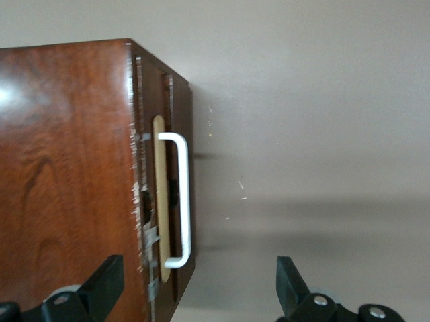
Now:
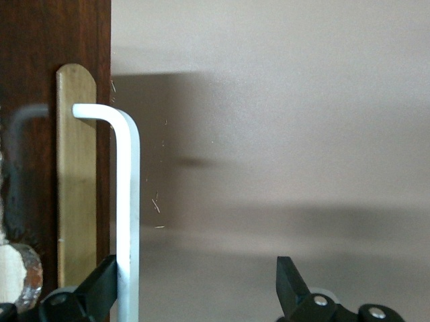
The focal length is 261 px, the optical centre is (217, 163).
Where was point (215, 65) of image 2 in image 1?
[280, 94]
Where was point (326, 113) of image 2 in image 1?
[349, 123]
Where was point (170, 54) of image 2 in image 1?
[250, 88]
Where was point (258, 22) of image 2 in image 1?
[307, 68]
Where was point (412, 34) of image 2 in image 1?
[400, 76]
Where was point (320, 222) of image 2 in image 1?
[347, 189]
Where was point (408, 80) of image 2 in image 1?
[398, 103]
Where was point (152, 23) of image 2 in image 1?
[237, 68]
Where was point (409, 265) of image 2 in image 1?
[399, 212]
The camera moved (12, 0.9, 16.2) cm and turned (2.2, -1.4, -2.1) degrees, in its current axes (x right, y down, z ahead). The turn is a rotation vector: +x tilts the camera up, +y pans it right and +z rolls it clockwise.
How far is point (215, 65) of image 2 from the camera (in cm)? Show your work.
Same point in image 1: (280, 94)
Lens distortion: small
Without the rotation = (280, 94) rotated by (-2.2, 1.4, 2.1) degrees = (288, 107)
Parallax in x = 288 − 215 = 73 px
Pixels from centre = 288 − 217 = 71 px
Depth = (focal length × move right − pixels from centre × move ahead) ÷ parallax = (261 × 12 − 71 × 16.2) ÷ 73 = (3132 − 1150.2) ÷ 73 = 1981.8 ÷ 73 = 27.1 cm
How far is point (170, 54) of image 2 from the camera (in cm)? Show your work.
Same point in image 1: (250, 88)
Lens distortion: small
Without the rotation = (250, 88) rotated by (-2.2, 1.4, 2.1) degrees = (259, 100)
Parallax in x = 259 − 170 = 89 px
Pixels from centre = 259 − 217 = 42 px
Depth = (focal length × move right − pixels from centre × move ahead) ÷ parallax = (261 × 12 − 42 × 16.2) ÷ 89 = (3132 − 680.4) ÷ 89 = 2451.6 ÷ 89 = 27.5 cm
